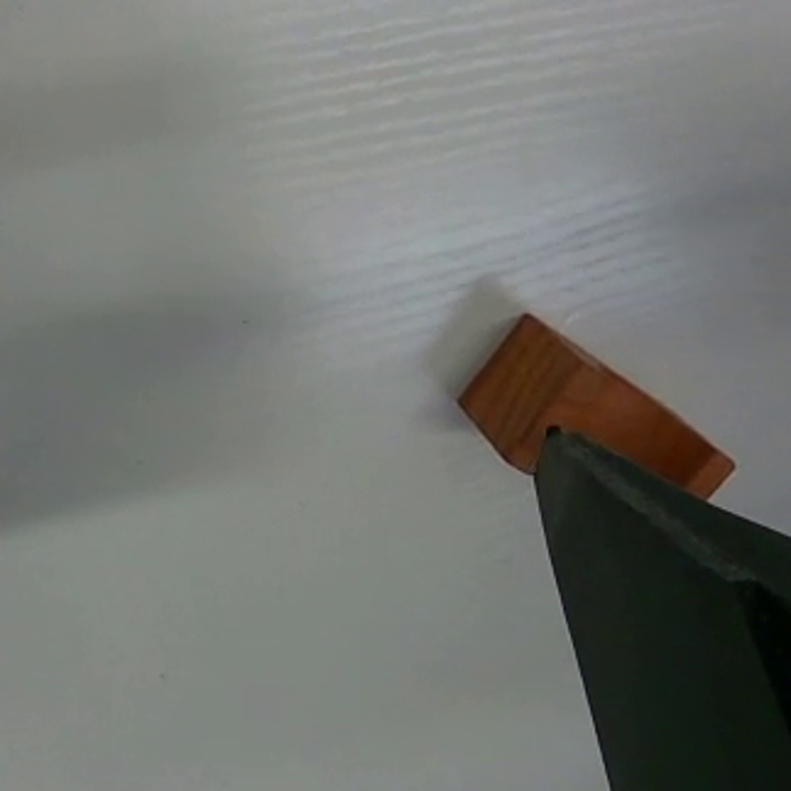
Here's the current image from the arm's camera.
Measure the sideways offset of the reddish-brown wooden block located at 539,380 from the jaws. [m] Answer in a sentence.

In the left-right direction, the reddish-brown wooden block located at 539,380 is displaced from the claw by 0.065 meters to the right.

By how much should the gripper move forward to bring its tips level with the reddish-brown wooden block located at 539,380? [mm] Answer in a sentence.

Moving straight along its axis, the tool tip reaches the level of the reddish-brown wooden block located at 539,380 after 53 millimeters.

